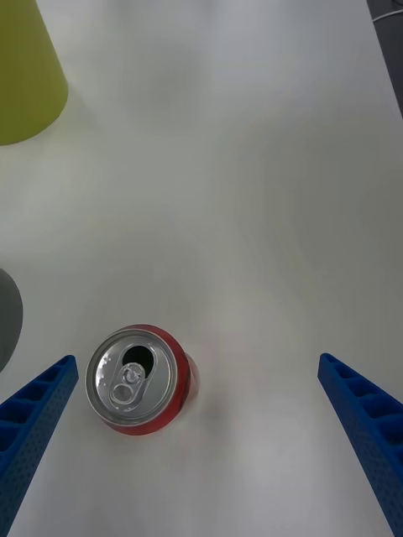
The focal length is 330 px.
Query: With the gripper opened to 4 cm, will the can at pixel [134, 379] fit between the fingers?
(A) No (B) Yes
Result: A
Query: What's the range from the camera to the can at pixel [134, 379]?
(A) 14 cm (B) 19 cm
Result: B
